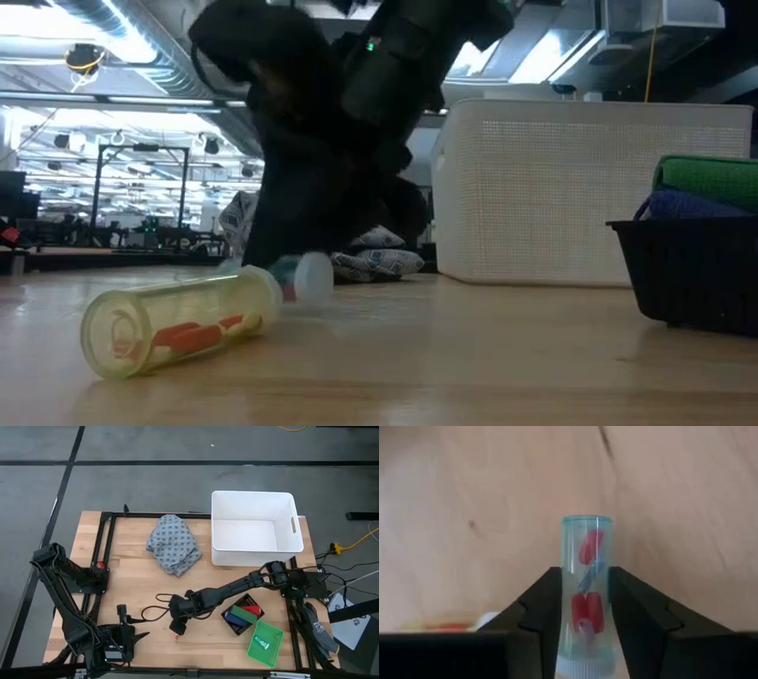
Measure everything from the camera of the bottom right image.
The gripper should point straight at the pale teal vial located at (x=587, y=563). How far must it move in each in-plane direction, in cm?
0.1cm left and 0.9cm up, roughly.
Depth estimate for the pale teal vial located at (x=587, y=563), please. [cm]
Depth: 10.3cm.
